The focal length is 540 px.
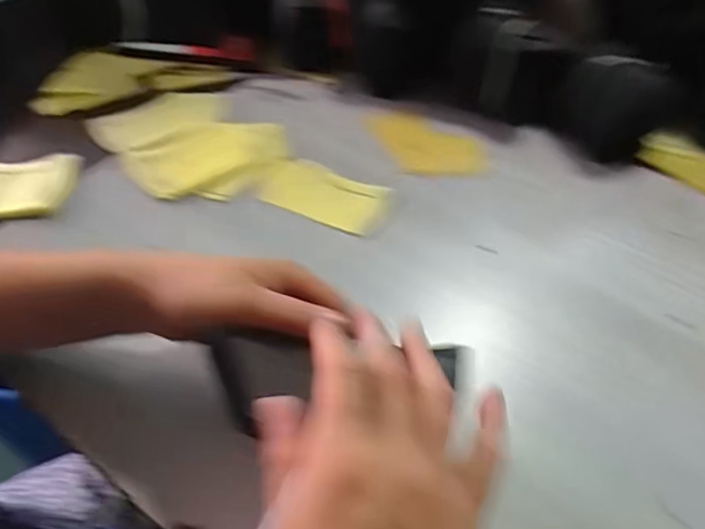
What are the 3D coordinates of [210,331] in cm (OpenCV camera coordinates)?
(-8.5, 3.9, 31.8)

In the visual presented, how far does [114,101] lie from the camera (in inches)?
22.97

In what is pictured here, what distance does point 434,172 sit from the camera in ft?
1.84

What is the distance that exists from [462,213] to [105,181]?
33.5 centimetres

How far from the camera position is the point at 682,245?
20.48 inches

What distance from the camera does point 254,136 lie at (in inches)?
21.81

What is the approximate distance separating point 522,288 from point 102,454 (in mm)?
341

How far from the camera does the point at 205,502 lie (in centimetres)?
31.8

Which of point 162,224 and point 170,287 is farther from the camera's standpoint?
point 162,224

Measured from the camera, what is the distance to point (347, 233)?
1.617ft

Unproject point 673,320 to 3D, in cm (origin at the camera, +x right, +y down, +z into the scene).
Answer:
(27.2, 4.8, 46.9)

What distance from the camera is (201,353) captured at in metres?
0.38

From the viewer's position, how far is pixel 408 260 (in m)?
0.48

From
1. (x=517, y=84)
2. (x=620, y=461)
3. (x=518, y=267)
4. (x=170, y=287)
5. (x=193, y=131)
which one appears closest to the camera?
(x=170, y=287)

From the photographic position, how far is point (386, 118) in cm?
61.6

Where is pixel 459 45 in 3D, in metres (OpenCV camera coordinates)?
(0.122, -0.250, 0.623)

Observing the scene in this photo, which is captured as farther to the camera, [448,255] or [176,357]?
[448,255]

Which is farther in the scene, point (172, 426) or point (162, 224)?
point (162, 224)

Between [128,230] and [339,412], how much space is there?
32.9 cm

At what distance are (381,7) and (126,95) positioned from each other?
29.9cm

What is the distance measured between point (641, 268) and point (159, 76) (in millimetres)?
541

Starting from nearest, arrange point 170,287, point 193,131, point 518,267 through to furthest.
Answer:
point 170,287, point 518,267, point 193,131

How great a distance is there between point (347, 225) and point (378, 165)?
93 millimetres
